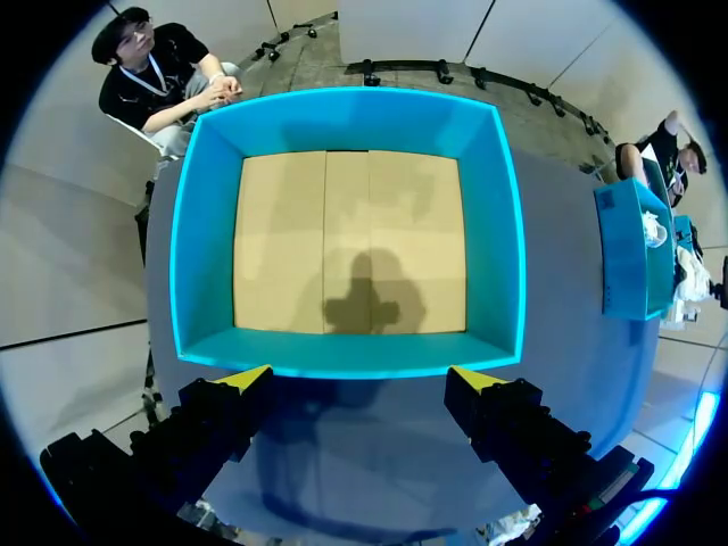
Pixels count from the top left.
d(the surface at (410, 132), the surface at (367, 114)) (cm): 6.8
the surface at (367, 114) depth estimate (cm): 24.9
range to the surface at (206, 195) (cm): 25.2
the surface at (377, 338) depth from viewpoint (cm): 31.9
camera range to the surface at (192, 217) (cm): 22.9
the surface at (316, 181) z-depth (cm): 33.7
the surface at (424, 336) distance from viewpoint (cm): 32.5
